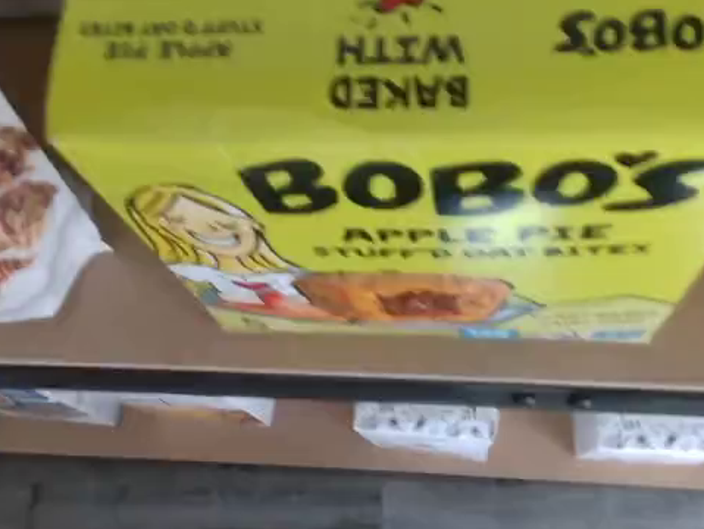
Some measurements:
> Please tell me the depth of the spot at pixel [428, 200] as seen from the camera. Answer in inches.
Around 8.0 in
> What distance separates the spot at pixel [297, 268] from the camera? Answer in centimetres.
Around 25.3 cm
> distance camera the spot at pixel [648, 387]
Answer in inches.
Around 12.3 in
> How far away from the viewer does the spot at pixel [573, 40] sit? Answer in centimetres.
Around 18.2 cm
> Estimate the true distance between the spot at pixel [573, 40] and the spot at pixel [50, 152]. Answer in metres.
Around 0.246 m
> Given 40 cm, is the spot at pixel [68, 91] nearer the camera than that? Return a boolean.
True
